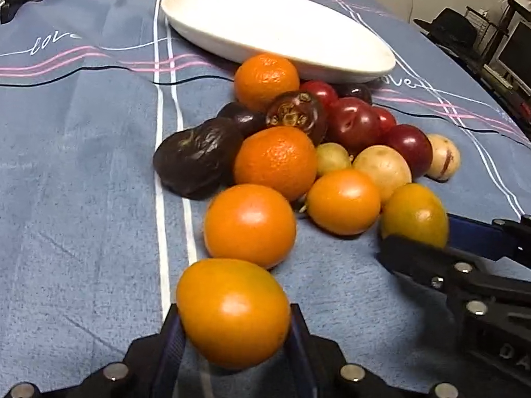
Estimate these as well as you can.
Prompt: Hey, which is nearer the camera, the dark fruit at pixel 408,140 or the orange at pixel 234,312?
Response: orange

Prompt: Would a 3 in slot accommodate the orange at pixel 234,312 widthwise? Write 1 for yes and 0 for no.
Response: 1

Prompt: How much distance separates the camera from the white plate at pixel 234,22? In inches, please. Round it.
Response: 12

